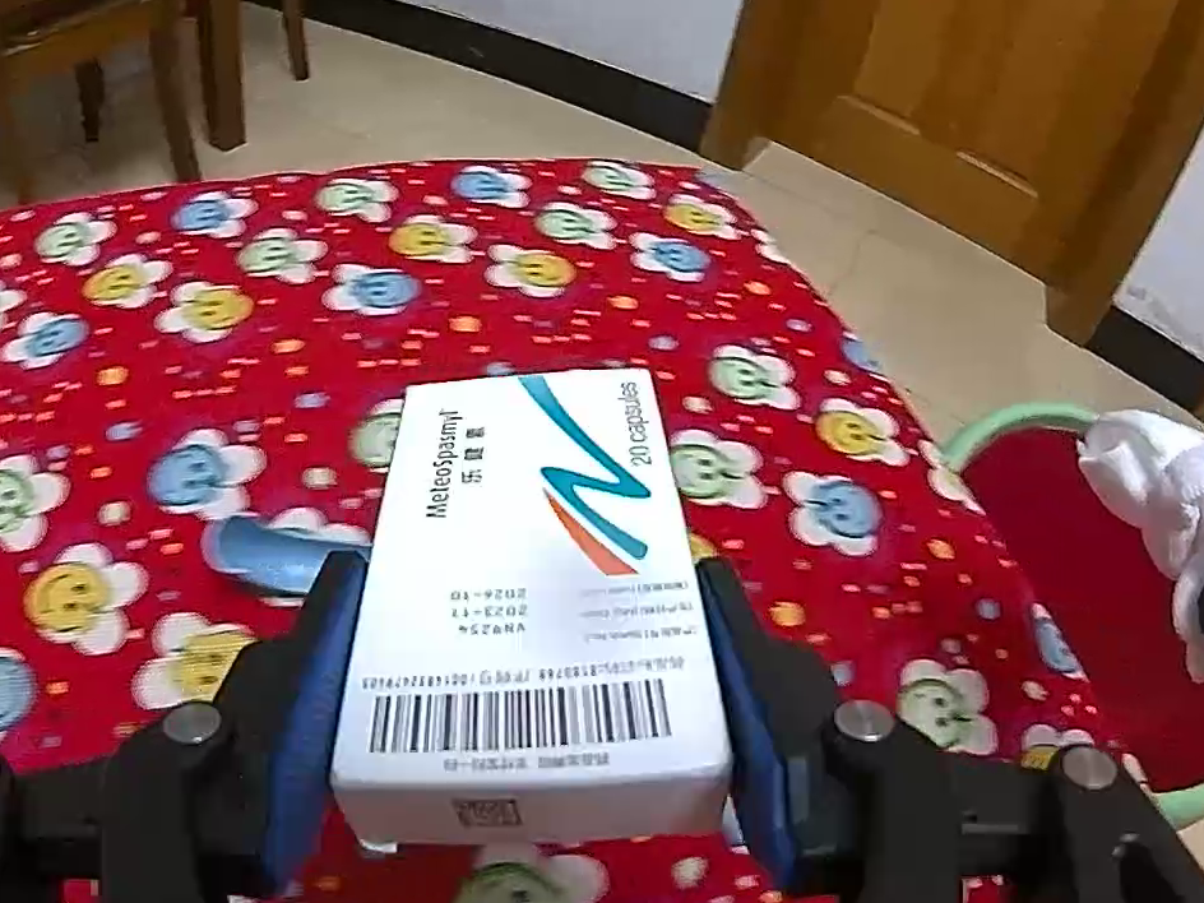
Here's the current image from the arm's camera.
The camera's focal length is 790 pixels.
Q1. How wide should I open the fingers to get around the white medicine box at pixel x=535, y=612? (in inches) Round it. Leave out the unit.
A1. 2

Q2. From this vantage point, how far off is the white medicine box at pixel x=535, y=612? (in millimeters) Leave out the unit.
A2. 104

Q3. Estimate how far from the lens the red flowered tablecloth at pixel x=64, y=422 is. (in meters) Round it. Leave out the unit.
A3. 0.25

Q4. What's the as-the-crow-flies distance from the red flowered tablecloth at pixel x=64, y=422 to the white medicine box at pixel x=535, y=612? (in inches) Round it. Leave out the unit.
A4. 9

